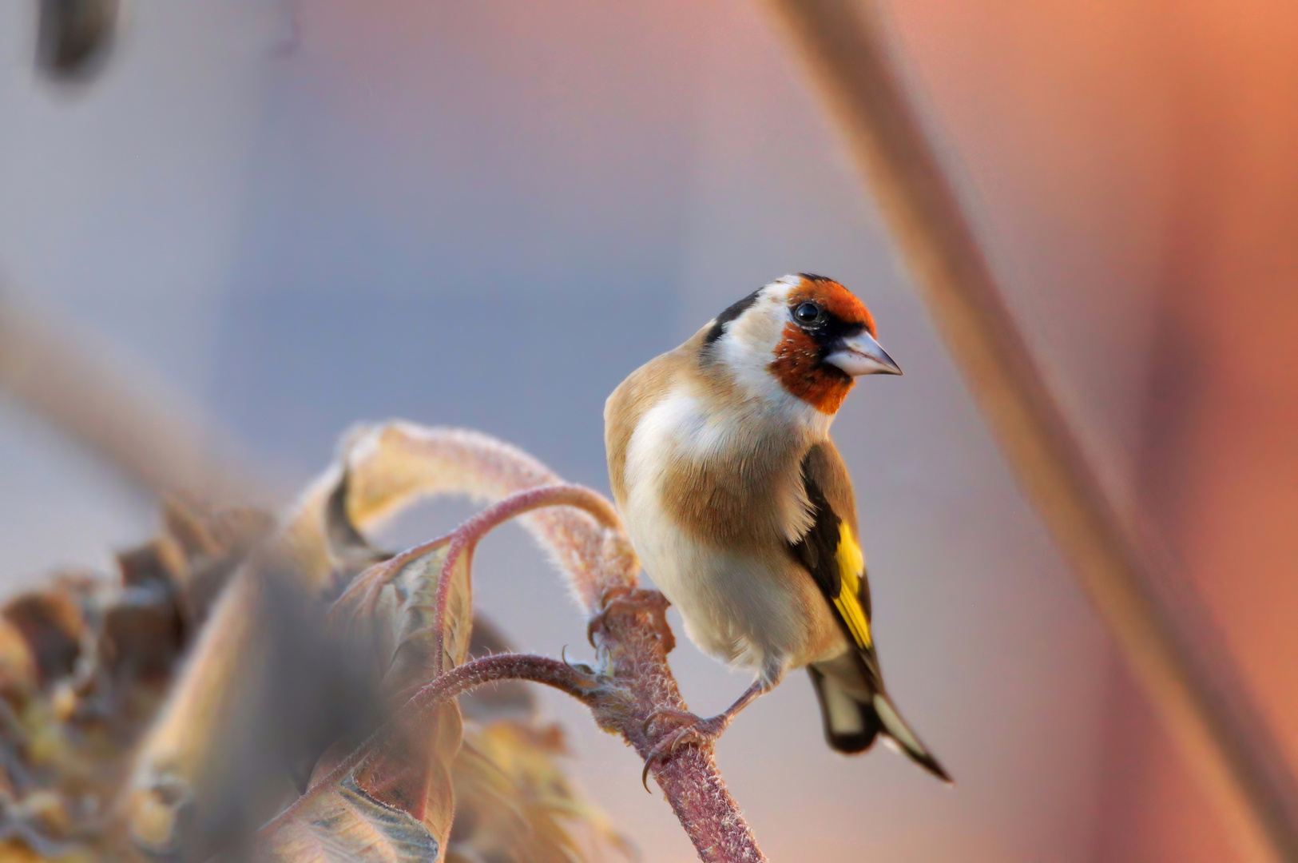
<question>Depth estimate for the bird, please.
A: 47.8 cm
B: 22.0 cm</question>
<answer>B</answer>
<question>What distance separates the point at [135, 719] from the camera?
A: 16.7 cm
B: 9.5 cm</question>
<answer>A</answer>
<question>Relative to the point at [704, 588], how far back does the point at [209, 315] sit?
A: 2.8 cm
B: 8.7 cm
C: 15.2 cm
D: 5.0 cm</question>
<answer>B</answer>
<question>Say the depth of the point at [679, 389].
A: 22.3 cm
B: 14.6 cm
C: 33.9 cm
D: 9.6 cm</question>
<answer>A</answer>
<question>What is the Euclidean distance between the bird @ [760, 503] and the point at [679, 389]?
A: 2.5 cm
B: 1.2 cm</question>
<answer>A</answer>
